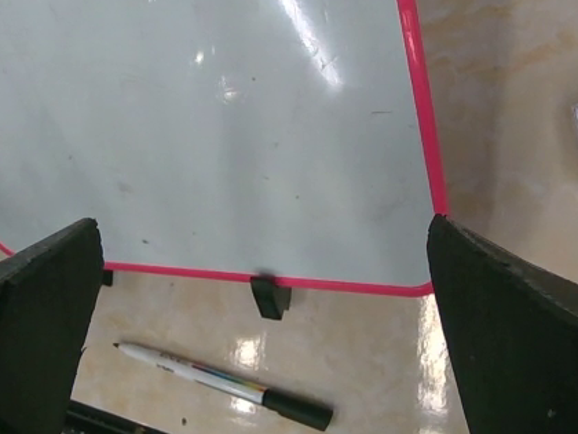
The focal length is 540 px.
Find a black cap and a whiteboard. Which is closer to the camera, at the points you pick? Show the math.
Black cap: pixel (310, 412), depth ≈ 31.0 cm
Whiteboard: pixel (145, 26), depth ≈ 25.3 cm
Compare the depths: 25.3 < 31.0
Closer to the camera: whiteboard
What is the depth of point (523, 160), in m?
0.276
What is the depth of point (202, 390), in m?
0.357
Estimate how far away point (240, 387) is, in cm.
33.8
